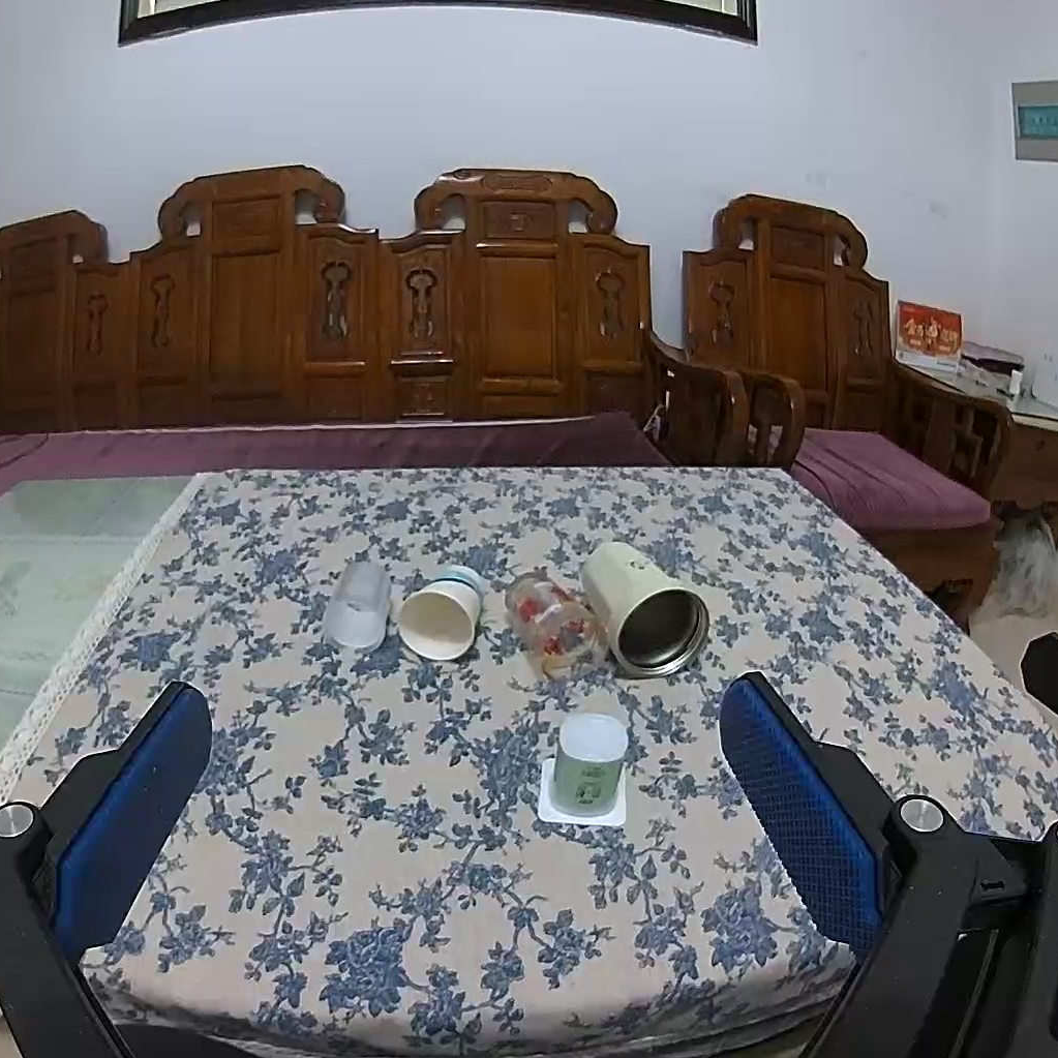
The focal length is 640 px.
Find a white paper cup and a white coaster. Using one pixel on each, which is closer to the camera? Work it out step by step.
White paper cup: at (443, 615), depth ≈ 56.5 cm
White coaster: at (614, 816), depth ≈ 40.7 cm
Depths: 40.7 < 56.5
Answer: white coaster
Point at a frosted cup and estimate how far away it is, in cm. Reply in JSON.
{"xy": [592, 751], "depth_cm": 39.2}
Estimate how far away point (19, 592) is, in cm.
64.4
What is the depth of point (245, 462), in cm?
133.9
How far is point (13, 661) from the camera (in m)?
0.527
